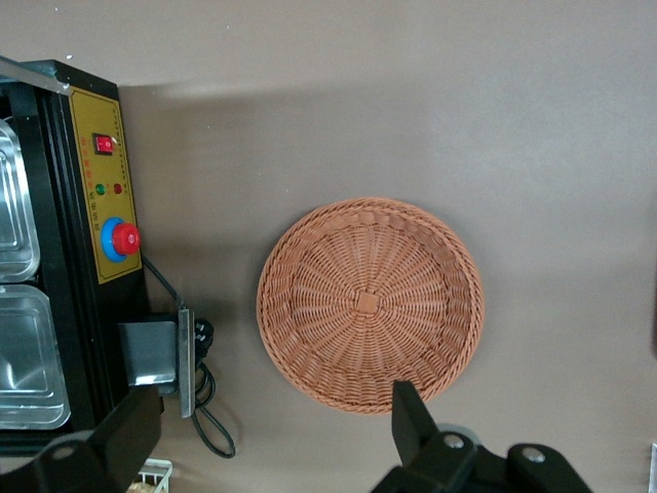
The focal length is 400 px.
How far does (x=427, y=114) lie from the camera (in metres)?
0.518

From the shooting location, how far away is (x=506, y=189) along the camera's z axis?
0.527 meters

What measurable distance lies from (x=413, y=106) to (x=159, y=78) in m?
0.344

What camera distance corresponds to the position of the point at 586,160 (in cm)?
51.2

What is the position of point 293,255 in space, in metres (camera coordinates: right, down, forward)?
(-0.051, 0.004, 0.532)

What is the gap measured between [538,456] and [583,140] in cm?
53.1

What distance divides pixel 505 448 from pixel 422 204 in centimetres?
38.8

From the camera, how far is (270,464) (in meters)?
0.634

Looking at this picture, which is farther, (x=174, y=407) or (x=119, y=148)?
(x=174, y=407)

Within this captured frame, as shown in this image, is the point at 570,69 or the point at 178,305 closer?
the point at 570,69

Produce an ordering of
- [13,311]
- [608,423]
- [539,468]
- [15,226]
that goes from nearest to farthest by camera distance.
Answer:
1. [539,468]
2. [15,226]
3. [13,311]
4. [608,423]

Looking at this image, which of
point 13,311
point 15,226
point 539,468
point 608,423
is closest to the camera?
point 539,468

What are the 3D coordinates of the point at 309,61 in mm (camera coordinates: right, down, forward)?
(-29, -249, 519)

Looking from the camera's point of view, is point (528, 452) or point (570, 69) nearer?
point (528, 452)

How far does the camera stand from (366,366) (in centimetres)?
57.5

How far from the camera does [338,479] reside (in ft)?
2.061

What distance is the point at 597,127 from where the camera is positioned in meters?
0.503

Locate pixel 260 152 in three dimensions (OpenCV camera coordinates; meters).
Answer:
(-0.097, -0.136, 0.545)

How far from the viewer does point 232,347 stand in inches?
23.70

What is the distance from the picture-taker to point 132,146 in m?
0.558

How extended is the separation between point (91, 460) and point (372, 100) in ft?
1.656

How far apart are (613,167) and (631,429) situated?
1.237 feet

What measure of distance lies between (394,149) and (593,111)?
253 millimetres
